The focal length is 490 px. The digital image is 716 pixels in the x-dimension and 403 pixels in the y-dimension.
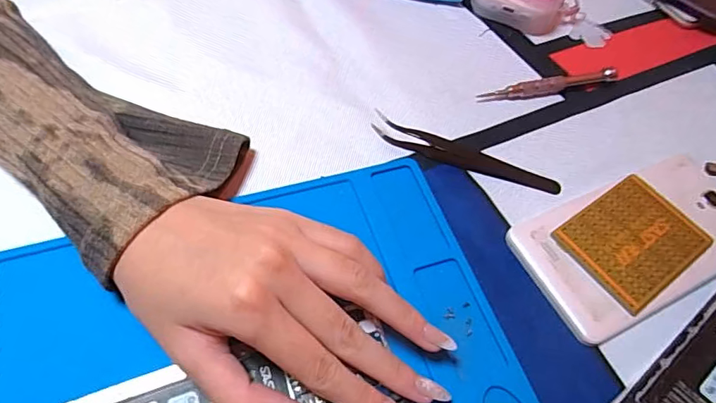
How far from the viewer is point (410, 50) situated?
0.35m

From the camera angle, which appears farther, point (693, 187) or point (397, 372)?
point (693, 187)

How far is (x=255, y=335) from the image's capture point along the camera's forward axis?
18.1 cm

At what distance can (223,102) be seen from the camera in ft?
1.02

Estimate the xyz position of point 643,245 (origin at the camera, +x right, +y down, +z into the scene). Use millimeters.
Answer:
(153, 24, 260)

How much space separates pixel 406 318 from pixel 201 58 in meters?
0.23

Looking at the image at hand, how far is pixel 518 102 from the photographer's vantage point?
0.33m

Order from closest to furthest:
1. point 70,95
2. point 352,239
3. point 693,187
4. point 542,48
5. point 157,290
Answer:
point 157,290, point 352,239, point 70,95, point 693,187, point 542,48

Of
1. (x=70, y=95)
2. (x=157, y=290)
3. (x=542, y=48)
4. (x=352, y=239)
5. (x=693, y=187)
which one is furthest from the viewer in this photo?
(x=542, y=48)

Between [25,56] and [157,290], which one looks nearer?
[157,290]

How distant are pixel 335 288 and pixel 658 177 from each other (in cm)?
21.5

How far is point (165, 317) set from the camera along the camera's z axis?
0.20 meters

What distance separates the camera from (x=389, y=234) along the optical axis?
26.2 centimetres

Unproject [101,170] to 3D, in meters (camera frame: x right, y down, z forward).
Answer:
(-0.116, -0.014, 0.221)

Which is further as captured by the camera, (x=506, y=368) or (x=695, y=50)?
(x=695, y=50)

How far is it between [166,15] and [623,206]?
32.6 centimetres

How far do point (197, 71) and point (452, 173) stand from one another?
17.9 centimetres

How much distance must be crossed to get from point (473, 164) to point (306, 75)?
12.5 centimetres

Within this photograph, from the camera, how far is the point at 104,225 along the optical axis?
0.683ft

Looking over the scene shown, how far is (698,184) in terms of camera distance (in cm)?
29.2

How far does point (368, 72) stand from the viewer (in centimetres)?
33.3

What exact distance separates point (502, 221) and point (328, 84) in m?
0.14

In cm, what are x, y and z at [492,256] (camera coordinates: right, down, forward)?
(7.2, 2.9, 26.3)
